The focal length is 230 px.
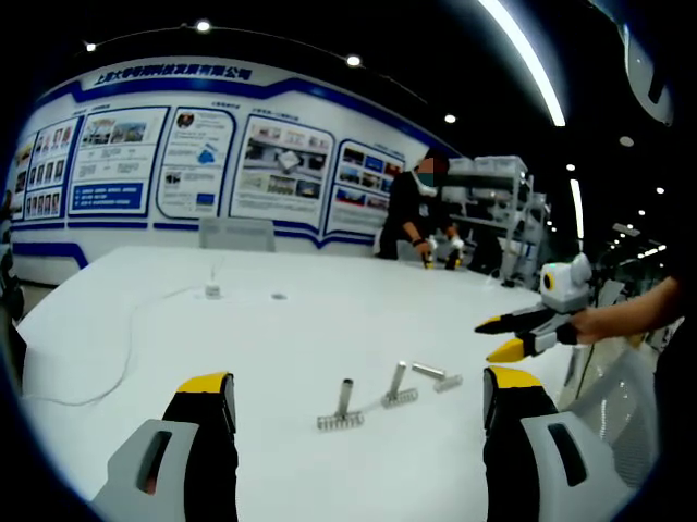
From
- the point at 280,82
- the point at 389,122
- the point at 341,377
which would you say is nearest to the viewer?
the point at 341,377

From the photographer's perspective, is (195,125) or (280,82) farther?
(280,82)

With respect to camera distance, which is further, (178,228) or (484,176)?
(484,176)

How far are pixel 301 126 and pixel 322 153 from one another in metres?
0.38

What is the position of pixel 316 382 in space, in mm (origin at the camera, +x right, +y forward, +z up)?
(-54, 288, -161)

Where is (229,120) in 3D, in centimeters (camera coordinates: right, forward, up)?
(-117.5, 159.0, 136.1)

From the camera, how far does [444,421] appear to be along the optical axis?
9.21 inches

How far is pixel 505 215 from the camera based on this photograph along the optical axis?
6.401 ft

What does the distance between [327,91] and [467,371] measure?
8.917 ft

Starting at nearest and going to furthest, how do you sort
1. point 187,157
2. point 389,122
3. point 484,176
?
1. point 187,157
2. point 484,176
3. point 389,122

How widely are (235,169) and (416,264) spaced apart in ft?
5.82

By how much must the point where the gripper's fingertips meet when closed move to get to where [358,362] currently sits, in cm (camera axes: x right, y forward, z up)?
(0.2, 23.8, -9.9)

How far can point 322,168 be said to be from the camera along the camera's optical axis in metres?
2.24

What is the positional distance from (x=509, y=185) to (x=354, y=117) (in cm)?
194.8

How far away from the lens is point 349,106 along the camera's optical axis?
2.17m

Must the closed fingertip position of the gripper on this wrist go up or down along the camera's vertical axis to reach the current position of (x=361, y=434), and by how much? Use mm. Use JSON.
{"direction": "down", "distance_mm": 130}

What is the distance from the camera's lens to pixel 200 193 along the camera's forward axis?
1673 mm

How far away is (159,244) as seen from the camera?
156.4 centimetres

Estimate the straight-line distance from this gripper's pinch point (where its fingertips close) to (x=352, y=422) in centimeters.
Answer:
16.6

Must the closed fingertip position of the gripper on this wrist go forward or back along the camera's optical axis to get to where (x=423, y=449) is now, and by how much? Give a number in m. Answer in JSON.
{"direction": "forward", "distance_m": 0.073}

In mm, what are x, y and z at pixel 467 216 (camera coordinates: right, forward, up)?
(1216, 2258, 536)

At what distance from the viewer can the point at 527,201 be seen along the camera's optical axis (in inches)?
86.54

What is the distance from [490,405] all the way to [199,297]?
564 mm

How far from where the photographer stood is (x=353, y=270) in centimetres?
101.0

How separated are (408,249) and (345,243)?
1142 mm

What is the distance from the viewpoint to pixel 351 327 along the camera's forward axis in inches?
18.65
